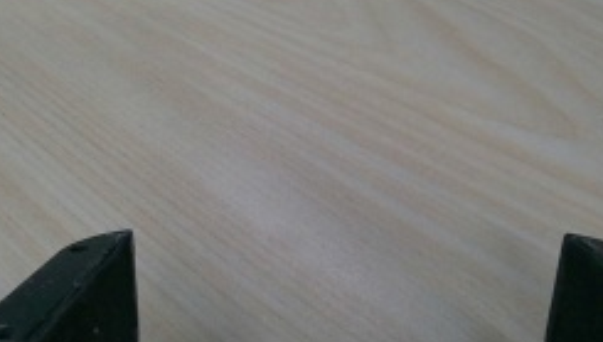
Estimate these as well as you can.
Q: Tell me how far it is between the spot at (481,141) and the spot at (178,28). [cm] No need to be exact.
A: 9 cm.
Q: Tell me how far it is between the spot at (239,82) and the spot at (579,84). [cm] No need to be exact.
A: 10 cm.
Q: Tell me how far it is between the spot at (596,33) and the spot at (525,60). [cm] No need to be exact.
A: 3 cm.
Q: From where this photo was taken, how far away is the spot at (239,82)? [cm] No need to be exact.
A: 15 cm.
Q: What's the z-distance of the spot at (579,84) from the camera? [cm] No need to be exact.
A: 15 cm.
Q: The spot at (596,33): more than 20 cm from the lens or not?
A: Nope.
